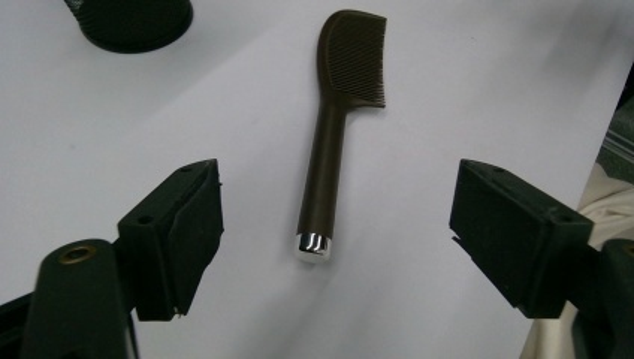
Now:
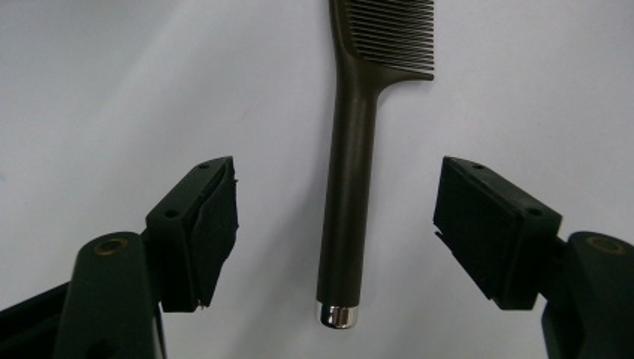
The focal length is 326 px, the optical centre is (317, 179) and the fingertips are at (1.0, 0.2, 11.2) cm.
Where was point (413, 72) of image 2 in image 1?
[369, 101]
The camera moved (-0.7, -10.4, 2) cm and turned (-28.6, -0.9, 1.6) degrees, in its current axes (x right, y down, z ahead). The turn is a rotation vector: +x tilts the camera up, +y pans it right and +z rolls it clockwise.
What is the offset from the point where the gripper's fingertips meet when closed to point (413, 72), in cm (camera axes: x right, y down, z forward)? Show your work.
Match in image 1: (369, 101)
Lens distortion: small
Corrected for the turn = (369, 101) rotated by (28.6, 0.9, -1.6) degrees = (386, -118)
Shift in y = -118 - 72 = -190 px
Pixels from centre = -118 - 179 = -297 px
Depth = (focal length * move down - pixels from centre * move ahead) / shift = (326 * (-10.4) - (-297) * 2) / (-190) = (-3390.4 - (-594)) / (-190) = -2796.4 / (-190) = 14.7 cm
Right of the camera = (x - centre x) * depth / focal length = (413 - 317) * 14.7 / 326 = 4.3 cm
Down from the camera = (y - centre y) * depth / focal length = (72 - 179) * 14.7 / 326 = -4.8 cm
Offset = (right, down, depth) - fingertips = (4.3, -4.8, 14.7) - (1.0, 0.2, 11.2) = (3.3, -5.0, 3.5) cm
Between the fingers? no
